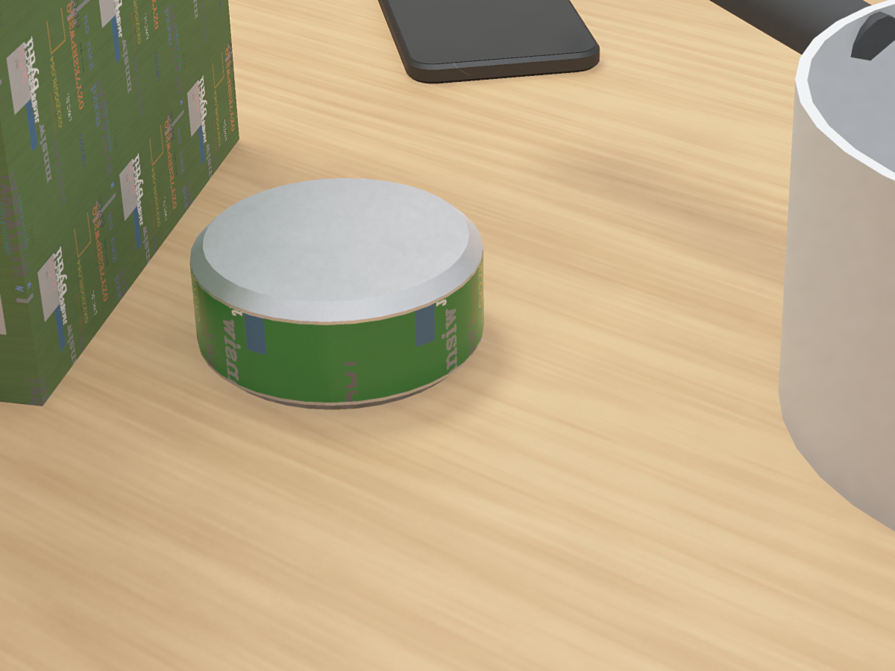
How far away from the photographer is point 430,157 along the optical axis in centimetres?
66.9

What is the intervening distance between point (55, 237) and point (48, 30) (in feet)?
0.191

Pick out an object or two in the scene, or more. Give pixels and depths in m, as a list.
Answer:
- can [338,293]: 0.513 m

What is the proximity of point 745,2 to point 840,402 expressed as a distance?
5.30 inches

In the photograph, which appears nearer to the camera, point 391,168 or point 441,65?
point 391,168

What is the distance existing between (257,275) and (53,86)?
7.6cm

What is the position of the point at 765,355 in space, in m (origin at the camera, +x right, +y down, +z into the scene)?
(0.093, 0.006, 0.548)

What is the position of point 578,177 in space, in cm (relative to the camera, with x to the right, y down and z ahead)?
(4.6, -5.5, 65.3)

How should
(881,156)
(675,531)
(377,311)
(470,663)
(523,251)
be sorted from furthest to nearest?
(523,251) → (881,156) → (377,311) → (675,531) → (470,663)

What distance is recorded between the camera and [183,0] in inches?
24.06

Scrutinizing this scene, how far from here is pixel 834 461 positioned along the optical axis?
486 mm

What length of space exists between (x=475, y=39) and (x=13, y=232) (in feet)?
0.943

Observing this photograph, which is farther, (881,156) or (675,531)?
(881,156)

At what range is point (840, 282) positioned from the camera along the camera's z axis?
1.514ft

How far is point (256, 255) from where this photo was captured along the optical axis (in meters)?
0.533

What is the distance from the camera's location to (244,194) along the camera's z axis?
646 mm

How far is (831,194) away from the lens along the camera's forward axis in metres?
0.457

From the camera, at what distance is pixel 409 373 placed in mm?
522
